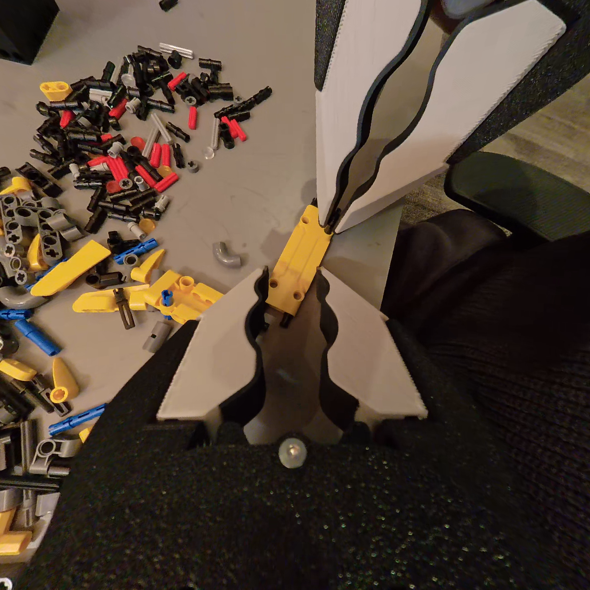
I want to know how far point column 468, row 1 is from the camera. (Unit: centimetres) Estimated at 8.7 cm.
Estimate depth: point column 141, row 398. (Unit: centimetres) About 6.6 cm from the camera.
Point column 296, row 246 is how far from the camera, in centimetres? Depth: 15.5 cm.
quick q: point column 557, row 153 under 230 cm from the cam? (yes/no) yes
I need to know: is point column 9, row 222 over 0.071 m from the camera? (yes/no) yes
